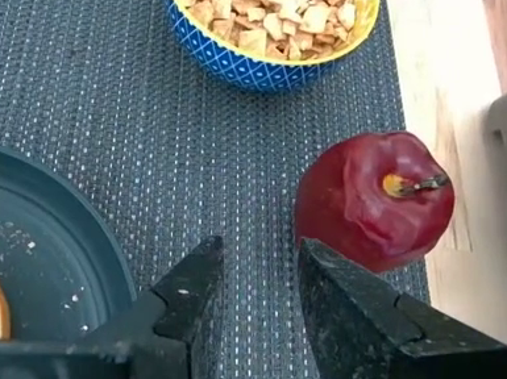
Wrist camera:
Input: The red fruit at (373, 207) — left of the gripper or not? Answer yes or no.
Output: no
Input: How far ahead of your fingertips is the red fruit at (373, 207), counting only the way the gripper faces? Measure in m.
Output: 0.064 metres
